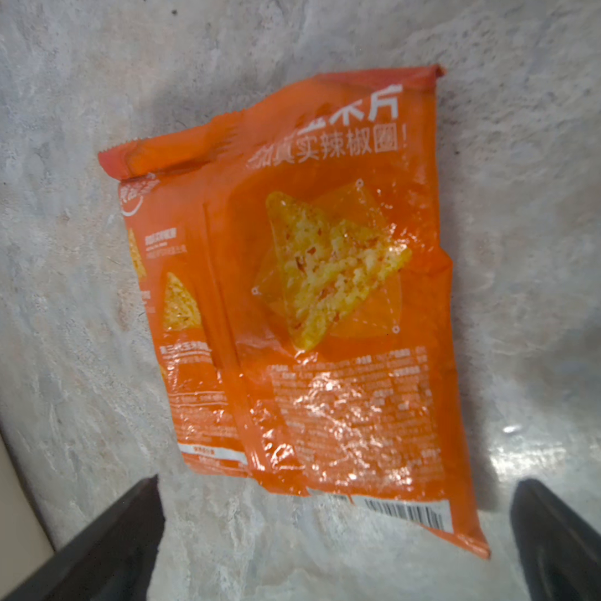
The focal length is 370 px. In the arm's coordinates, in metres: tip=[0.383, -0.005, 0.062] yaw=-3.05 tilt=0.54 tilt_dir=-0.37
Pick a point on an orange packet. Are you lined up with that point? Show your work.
Orange packet: pixel (284, 212)
Spot straight below the gripper: (364, 454)
Gap right in the image ≈ -0.024 m
Gap up in the image ≈ 0.066 m
Image right, in the arm's axes = (cos(yaw), sin(yaw)) = (cos(-3.05), sin(-3.05)) = (-0.996, -0.091)
Image up, in the arm's axes = (-sin(yaw), cos(yaw)) = (0.091, -0.996)
Move = gap right · image right + gap up · image up = -0.024 · (-0.996, -0.091) + 0.066 · (0.091, -0.996) = (0.030, -0.064) m
Target = tip + move = (0.383, -0.005) + (0.030, -0.064) = (0.413, -0.069) m
Distance to move = √(0.030² + (-0.064)²) = 0.071 m
Lined up (within 0.02 m)? 0.071 ≥ 0.02, so no
